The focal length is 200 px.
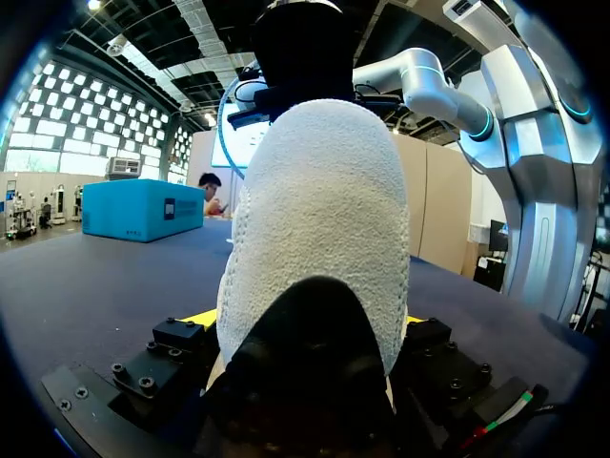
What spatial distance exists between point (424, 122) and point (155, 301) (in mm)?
5960

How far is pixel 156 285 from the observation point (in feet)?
0.571

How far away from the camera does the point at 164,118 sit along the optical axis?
170.90 inches

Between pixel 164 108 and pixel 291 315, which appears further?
pixel 164 108

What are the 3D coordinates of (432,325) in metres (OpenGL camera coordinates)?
(0.056, -0.040, -0.068)

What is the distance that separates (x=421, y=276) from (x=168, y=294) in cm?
36.3

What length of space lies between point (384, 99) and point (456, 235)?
2914mm

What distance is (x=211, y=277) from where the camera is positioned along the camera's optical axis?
23.1 centimetres

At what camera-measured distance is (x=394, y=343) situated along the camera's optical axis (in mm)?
55

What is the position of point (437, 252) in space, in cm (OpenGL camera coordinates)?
(179.4, -24.8, -225.1)

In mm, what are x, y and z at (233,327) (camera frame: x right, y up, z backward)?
(-23, -30, -58)

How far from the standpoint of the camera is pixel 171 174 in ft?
16.206

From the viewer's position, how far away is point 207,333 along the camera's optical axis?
0.071m

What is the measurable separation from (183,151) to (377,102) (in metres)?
6.699

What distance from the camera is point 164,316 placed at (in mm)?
126

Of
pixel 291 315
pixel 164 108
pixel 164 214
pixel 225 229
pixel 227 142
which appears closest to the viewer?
pixel 291 315

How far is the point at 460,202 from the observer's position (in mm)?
2131

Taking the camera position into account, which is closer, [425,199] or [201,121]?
[425,199]

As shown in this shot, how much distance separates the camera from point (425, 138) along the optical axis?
431.5 centimetres

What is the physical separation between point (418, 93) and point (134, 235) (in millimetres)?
719

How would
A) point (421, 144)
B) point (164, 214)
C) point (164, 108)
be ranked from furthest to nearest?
point (164, 108) → point (421, 144) → point (164, 214)

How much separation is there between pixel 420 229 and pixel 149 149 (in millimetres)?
6783

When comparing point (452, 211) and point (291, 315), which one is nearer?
point (291, 315)
